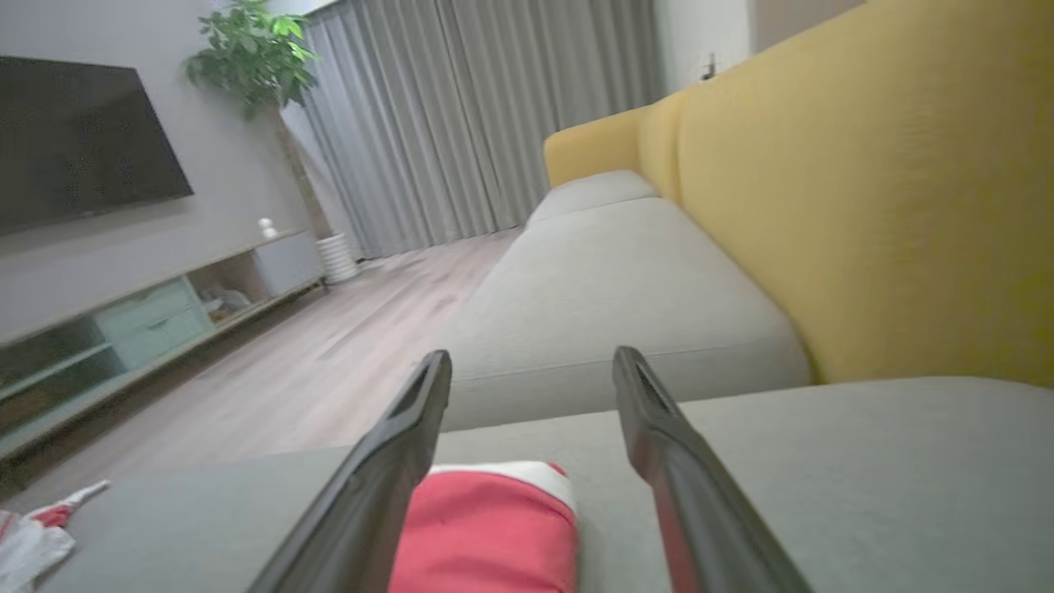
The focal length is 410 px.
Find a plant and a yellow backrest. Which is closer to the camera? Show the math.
Plant: pixel (254, 58), depth ≈ 259.6 cm
Yellow backrest: pixel (865, 163), depth ≈ 37.8 cm
Compare the depths: 37.8 < 259.6
Answer: yellow backrest
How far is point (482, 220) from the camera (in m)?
3.69
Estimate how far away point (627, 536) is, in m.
0.24
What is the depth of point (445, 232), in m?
3.79
